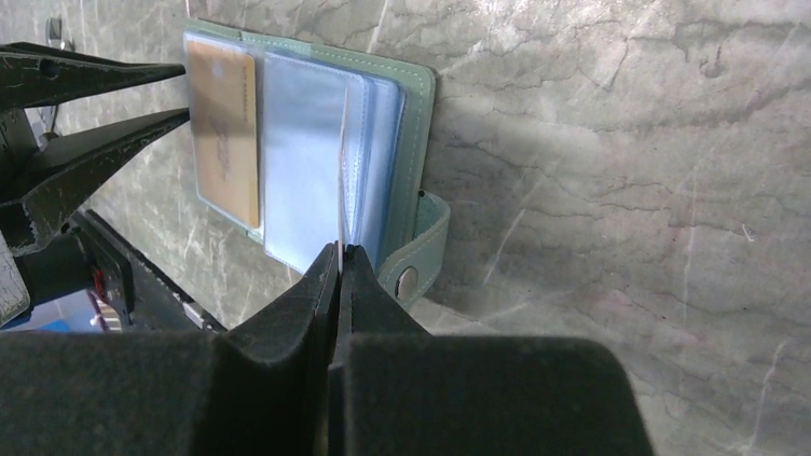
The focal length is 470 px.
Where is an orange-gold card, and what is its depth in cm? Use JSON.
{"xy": [221, 68], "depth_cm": 21.8}
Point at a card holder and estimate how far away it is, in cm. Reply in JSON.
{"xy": [415, 210], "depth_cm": 16.5}
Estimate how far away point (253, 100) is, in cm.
20.6
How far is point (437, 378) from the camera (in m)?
0.031
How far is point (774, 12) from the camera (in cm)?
9.1
